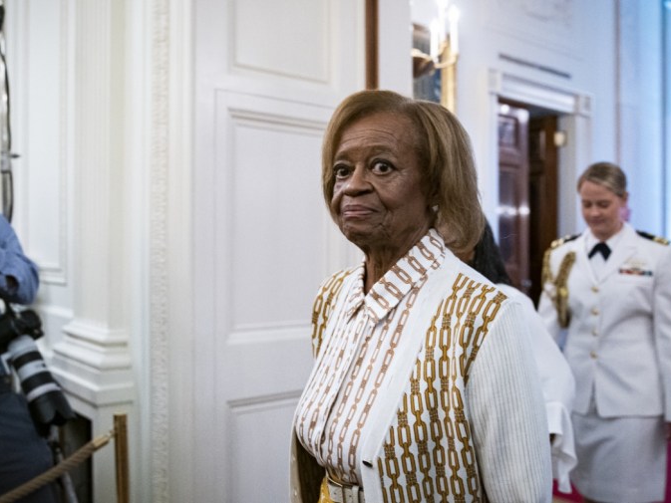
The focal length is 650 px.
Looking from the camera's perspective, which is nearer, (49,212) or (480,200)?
(480,200)

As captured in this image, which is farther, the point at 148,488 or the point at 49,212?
the point at 49,212

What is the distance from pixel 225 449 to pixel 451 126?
55.8 inches

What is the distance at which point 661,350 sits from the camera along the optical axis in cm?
218

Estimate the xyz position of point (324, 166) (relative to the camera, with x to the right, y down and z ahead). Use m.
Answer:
(-0.02, -0.15, 1.15)

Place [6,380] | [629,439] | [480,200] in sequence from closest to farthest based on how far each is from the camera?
[480,200]
[6,380]
[629,439]

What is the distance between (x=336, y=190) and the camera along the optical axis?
1096mm

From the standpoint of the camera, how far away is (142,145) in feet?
6.64

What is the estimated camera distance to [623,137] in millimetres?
5515

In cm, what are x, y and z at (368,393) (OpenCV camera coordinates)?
(5, 21, 97)

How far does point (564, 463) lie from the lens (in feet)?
5.32

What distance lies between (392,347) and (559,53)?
4.50m

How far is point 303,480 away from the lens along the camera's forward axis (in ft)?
3.77

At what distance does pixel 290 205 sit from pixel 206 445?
825mm

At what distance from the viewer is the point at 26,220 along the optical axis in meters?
2.72

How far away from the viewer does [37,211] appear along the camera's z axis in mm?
2613

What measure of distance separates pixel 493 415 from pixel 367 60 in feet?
5.98

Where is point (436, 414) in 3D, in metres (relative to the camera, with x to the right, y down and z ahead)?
(0.14, 0.23, 0.93)

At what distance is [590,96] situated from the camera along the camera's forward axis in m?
5.16

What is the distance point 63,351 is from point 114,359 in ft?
1.15

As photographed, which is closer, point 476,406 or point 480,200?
point 476,406

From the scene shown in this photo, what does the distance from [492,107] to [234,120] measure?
8.63 ft

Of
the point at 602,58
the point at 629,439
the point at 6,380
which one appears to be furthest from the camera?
the point at 602,58
